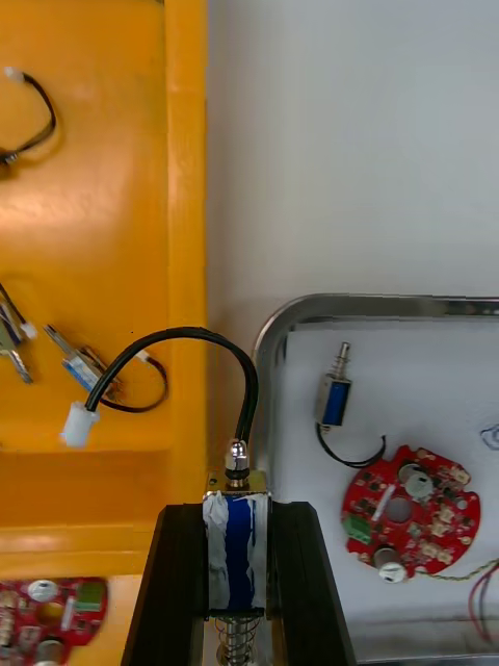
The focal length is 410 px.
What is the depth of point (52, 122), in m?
0.23
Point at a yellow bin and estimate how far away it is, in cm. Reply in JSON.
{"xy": [111, 230], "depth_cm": 23.9}
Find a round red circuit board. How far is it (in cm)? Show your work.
Position in the image: (423, 507)
Edge pixels: (346, 491), (476, 532)
Apparent span = sqrt((476 - 346)^2 + (532 - 491)^2) = 136 px
True span ≈ 9.2 cm
Distance = focal length * true span / apparent span = 410 * 9.2 / 136 = 27.7 cm
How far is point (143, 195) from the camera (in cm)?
23.7
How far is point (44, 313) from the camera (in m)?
0.24
